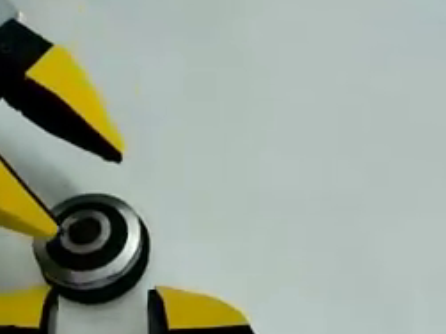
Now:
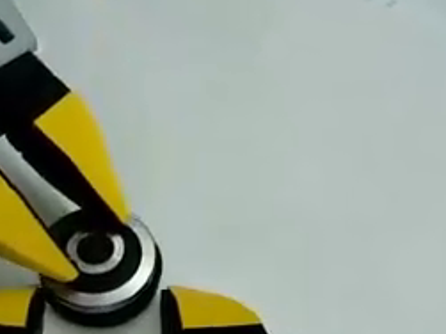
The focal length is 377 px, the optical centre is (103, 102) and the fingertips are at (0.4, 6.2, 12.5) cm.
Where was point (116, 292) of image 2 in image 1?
[105, 268]
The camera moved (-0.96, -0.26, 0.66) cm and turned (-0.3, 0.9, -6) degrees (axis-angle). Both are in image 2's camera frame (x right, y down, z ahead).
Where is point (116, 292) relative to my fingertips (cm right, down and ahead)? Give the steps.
Same point in image 1: (105, 268)
Lens distortion: large, but it has little effect on this depth
Corrected for the turn = (105, 268) rotated by (0.3, -0.9, 6) degrees = (82, 265)
Shift in x = 82 − 116 = -34 px
Pixels from centre = 82 − 103 = -21 px
Depth = (focal length × move right − pixels from centre × move ahead) / shift = (377 × (-0.96) − (-21) × 0.66) / (-34) = (-361.92 − (-13.86)) / (-34) = -348.06 / (-34) = 10.2 cm
Right of the camera ≈ 0.4 cm
Down from the camera ≈ 5.6 cm
From the fingertips = (right, down, depth) − fingertips = (0.4, 5.6, 10.2) − (0.4, 6.2, 12.5) = (0.0, -0.6, -2.3) cm
Is that point where the fingertips would close? yes
